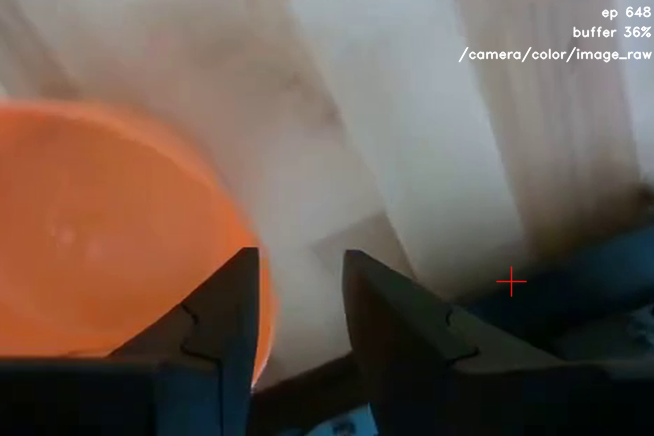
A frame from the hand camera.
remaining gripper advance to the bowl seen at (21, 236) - 4.8 cm
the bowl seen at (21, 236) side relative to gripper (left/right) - left
